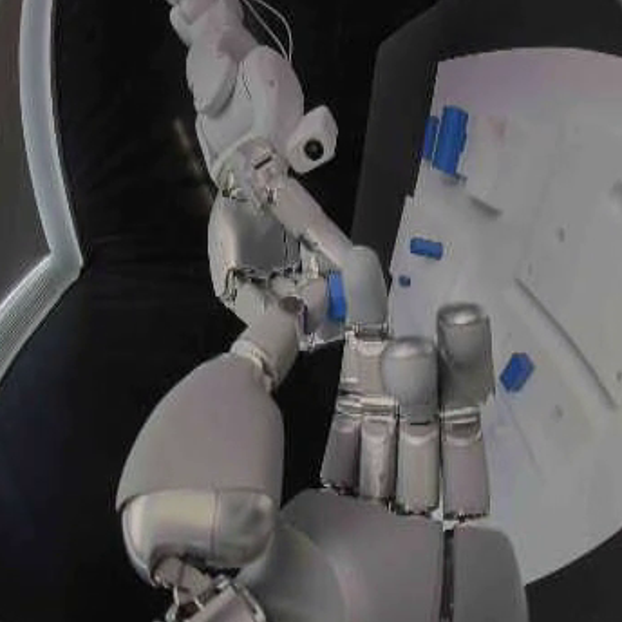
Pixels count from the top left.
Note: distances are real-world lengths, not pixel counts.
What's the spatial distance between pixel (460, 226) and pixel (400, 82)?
32.5 centimeters
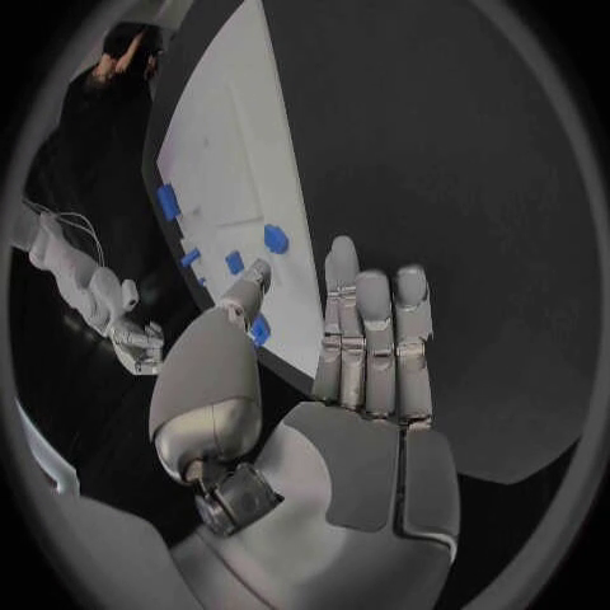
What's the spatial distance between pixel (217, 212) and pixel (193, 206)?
7.1 centimeters
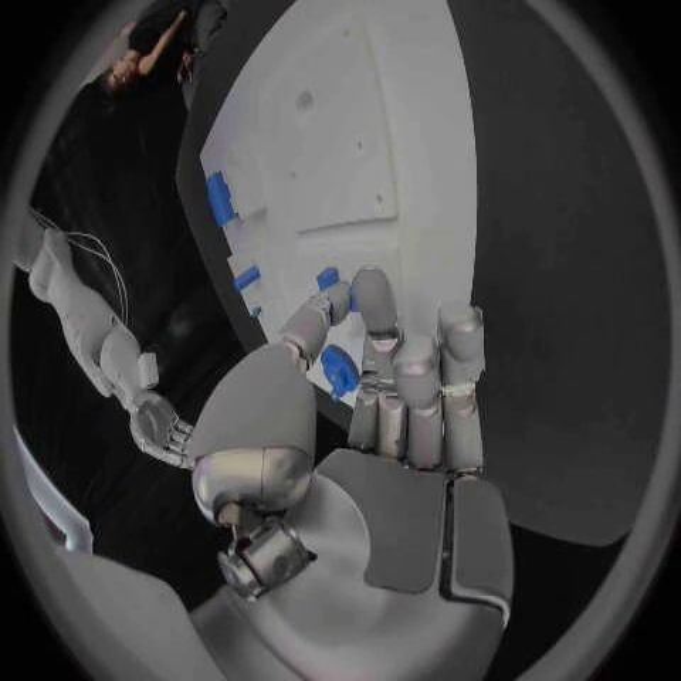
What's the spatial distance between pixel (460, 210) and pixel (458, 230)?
1.0 centimeters
